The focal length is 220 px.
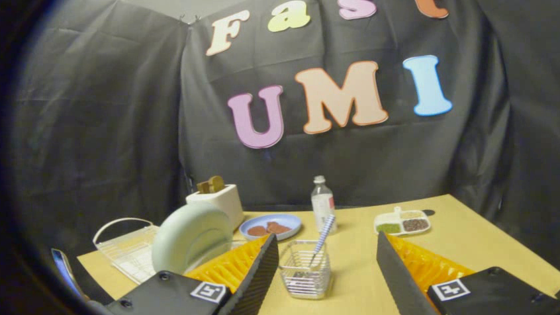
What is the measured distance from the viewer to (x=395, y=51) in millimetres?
747

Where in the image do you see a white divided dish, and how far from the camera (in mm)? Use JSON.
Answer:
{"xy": [402, 223], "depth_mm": 504}

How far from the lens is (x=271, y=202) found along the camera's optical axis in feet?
3.414

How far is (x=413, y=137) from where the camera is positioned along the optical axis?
29.71 inches

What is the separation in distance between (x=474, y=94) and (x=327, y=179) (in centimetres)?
78.7

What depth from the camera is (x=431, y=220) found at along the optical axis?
0.499m

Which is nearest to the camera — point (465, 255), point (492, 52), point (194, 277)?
point (194, 277)

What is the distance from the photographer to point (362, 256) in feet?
1.406

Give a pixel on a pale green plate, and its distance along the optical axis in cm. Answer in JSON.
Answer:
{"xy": [192, 236], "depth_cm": 26.8}

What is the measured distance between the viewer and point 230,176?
108.1cm

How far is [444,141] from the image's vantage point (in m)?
0.679

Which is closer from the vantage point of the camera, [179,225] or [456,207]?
[179,225]

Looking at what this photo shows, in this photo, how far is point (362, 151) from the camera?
86.1 centimetres

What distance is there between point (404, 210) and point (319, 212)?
0.903 ft

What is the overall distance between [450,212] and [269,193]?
786 mm

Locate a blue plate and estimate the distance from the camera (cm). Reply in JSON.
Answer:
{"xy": [271, 227], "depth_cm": 68.4}

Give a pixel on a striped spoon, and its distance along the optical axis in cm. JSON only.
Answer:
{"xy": [323, 234], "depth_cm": 36.6}

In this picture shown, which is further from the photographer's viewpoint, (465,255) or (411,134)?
(411,134)

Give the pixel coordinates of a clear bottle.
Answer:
(323, 204)

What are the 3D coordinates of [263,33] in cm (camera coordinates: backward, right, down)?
(-94.8, -13.1, -72.0)

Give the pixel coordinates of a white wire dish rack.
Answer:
[126, 249]

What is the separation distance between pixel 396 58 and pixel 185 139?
3.707ft

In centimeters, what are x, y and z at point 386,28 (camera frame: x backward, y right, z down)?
(-74.5, 44.6, -69.4)
